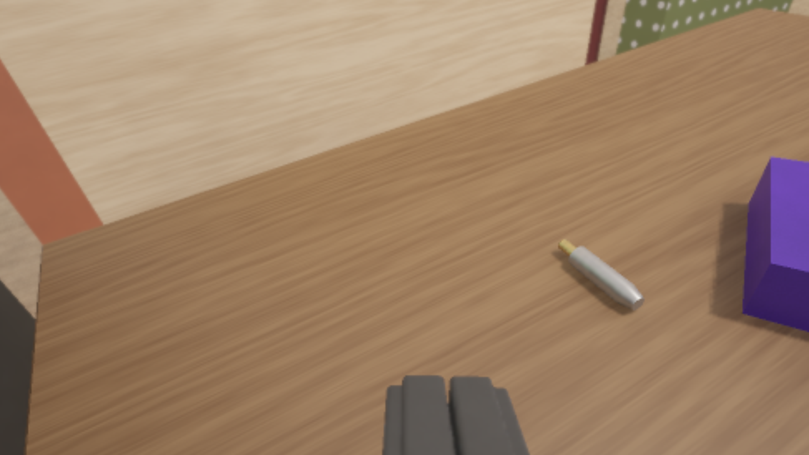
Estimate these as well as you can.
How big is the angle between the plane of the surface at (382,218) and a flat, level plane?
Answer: 0 deg.
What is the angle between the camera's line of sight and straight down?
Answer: 53 deg.
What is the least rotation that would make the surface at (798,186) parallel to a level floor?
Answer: 0 deg.
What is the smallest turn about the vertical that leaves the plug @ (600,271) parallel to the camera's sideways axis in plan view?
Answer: 64 deg.
